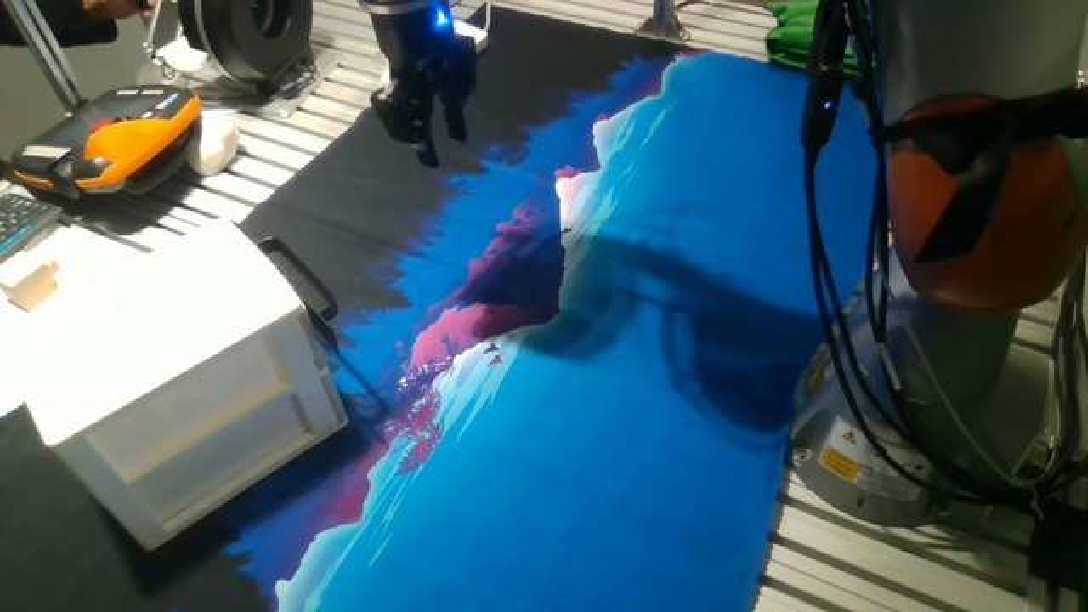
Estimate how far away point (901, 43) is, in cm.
48.7
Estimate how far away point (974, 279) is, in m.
0.496
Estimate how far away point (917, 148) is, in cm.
49.4
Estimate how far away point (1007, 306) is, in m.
0.496
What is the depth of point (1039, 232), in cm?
46.8
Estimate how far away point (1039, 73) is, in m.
0.444
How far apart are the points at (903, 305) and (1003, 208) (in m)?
0.208
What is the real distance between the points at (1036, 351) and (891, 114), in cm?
27.9
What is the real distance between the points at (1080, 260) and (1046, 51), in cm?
12.9
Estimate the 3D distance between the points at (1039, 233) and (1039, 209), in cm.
1.5
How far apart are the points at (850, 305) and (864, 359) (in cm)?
5.7
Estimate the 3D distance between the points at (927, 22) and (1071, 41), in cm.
7.6
